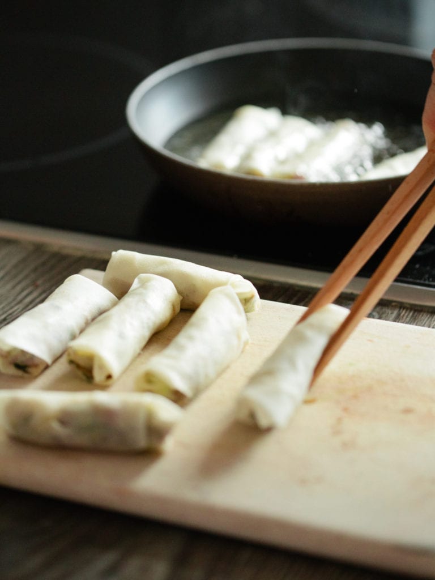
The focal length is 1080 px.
Operator: How far from the camera would you say the surface at x=317, y=212 is? No need to be exact. Write numbers in words.
Robot: seventy-seven centimetres
Operator: How far is the spring roll wrapper located at x=179, y=275 from where the picture was taken? No need to be exact. Write numbers in words.
Robot: seventy-one centimetres
Operator: Is the separation between the surface at x=169, y=128 and the camera under 40 centimetres? True or false?
Robot: false
